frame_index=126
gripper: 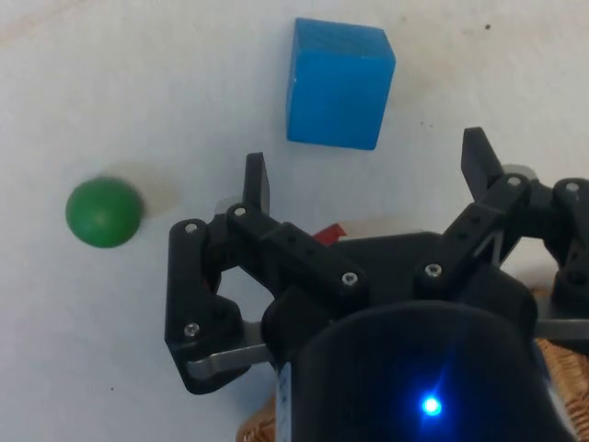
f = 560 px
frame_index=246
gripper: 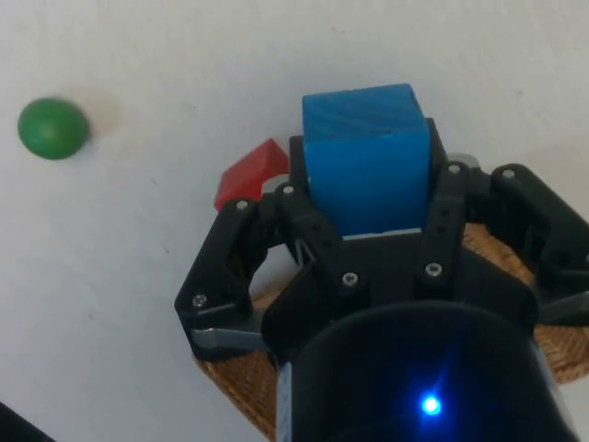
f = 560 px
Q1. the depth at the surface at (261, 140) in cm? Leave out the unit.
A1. 41.6

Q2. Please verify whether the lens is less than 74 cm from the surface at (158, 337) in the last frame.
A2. Yes

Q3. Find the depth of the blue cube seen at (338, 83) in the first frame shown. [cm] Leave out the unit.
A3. 27.1

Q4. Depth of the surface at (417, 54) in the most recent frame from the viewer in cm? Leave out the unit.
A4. 37.6

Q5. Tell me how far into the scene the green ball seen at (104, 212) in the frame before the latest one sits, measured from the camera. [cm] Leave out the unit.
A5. 33.4

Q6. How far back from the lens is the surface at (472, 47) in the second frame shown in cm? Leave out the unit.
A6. 37.2

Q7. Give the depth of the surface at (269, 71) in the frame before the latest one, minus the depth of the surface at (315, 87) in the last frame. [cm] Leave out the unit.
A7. -6.8

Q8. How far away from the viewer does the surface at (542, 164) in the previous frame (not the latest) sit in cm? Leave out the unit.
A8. 36.5

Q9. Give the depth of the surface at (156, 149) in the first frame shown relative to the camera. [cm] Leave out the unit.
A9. 35.0

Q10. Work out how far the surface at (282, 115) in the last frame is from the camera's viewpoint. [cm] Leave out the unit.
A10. 40.4

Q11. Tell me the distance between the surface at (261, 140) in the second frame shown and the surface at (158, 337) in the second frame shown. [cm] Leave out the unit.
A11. 23.5

